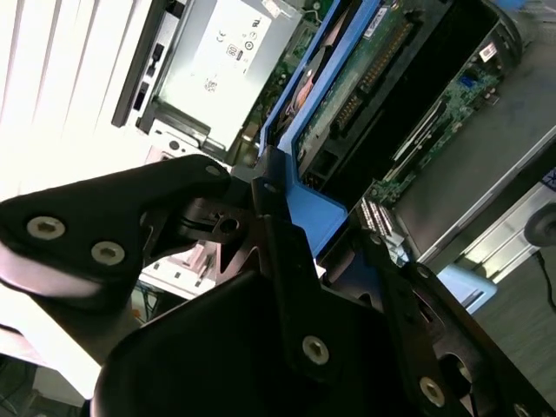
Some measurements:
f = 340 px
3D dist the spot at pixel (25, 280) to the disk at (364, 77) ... 11.4 centimetres
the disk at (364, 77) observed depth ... 12.2 centimetres
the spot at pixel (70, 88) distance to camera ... 45.0 centimetres
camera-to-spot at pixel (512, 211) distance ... 52.8 centimetres
